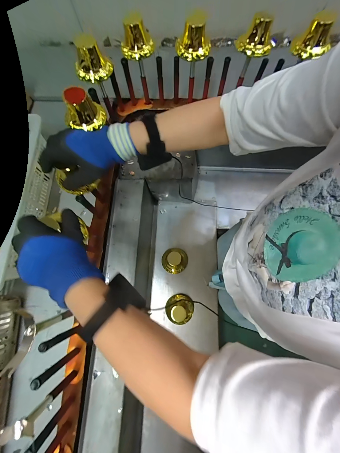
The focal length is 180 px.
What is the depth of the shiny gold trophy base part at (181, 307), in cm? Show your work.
Endpoints: (179, 293), (179, 325)
Actual size ≈ 11.2 cm
Size in the image = 325 - 293 = 32 px
Distance from the camera = focal length · actual size / size in the image = 180 · 11.2 / 32 = 63.0 cm
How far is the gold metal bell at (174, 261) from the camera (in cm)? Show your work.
Endpoints: (161, 260), (188, 260)
Actual size ≈ 10.4 cm
Size in the image = 188 - 161 = 27 px
Distance from the camera = focal length · actual size / size in the image = 180 · 10.4 / 27 = 69.3 cm
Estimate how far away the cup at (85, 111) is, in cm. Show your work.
Endpoints: (82, 88), (82, 129)
Actual size ≈ 9.4 cm
Size in the image = 129 - 88 = 41 px
Distance from the camera = focal length · actual size / size in the image = 180 · 9.4 / 41 = 41.3 cm
